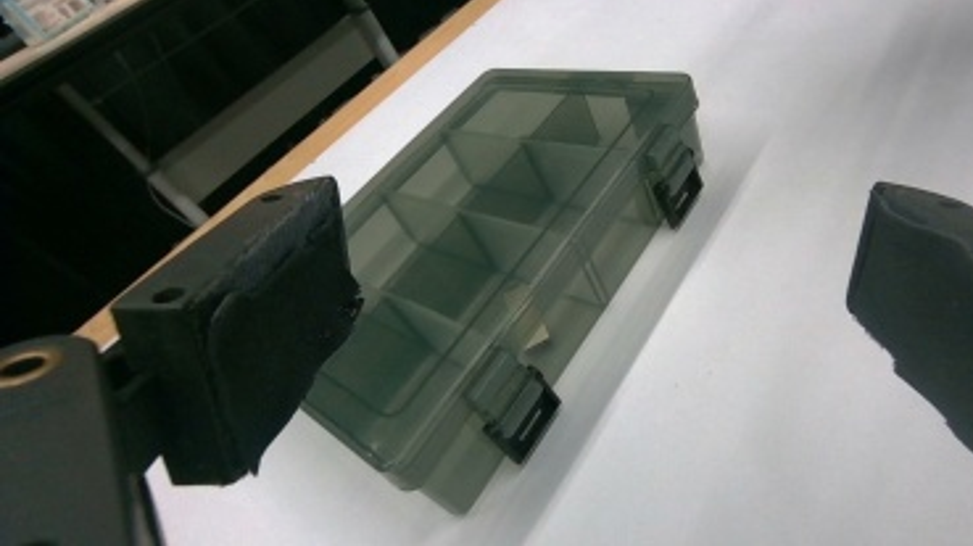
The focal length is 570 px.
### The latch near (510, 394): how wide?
2.4 centimetres

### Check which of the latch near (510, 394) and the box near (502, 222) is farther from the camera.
The box

